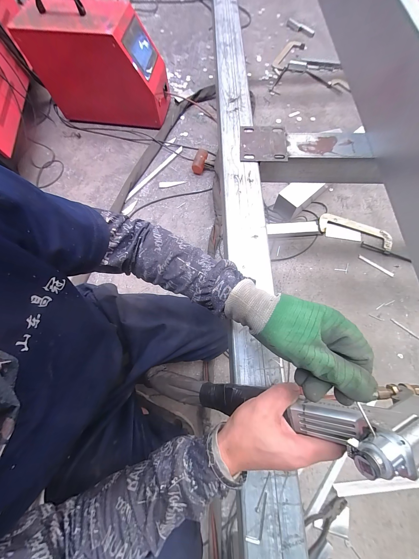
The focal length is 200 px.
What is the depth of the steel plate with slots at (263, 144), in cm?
46.9
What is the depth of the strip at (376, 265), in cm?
86.1
